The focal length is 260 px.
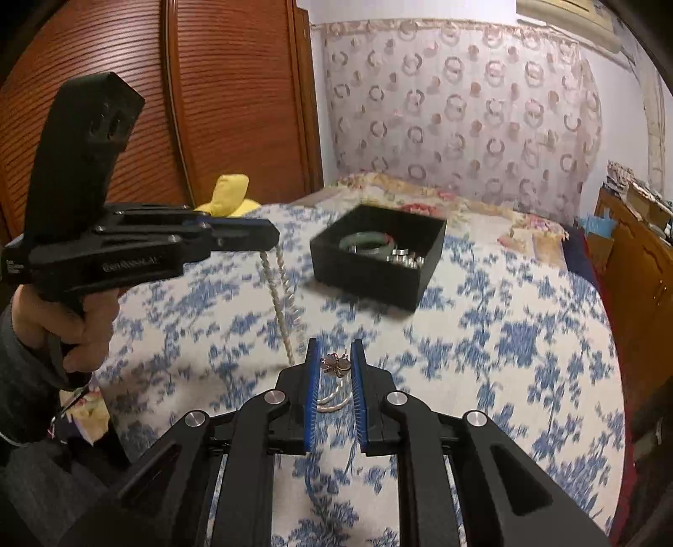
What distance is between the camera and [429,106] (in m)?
1.565

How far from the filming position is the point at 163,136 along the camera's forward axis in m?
0.665

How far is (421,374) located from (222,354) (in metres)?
0.191

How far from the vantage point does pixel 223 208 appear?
2.244 ft

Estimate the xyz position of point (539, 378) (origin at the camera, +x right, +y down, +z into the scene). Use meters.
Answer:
(0.192, 0.089, 0.175)

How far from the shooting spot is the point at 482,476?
43mm

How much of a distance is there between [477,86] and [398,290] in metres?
2.028

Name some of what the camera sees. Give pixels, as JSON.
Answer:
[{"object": "pearl necklace", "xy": [277, 300]}, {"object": "open black box", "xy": [379, 253]}]

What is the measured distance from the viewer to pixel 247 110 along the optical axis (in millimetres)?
900

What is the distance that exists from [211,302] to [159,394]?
13.8 cm

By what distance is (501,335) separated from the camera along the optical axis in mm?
224

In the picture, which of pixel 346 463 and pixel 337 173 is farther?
pixel 337 173

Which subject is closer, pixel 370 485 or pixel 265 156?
pixel 370 485

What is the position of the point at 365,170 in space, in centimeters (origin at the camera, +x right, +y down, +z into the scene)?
(27.2, -102.7, 217.9)

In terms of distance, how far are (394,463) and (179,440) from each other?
0.498 feet

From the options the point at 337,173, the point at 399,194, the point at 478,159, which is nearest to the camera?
the point at 399,194

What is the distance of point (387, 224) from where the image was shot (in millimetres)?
357

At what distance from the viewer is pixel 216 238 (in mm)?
129
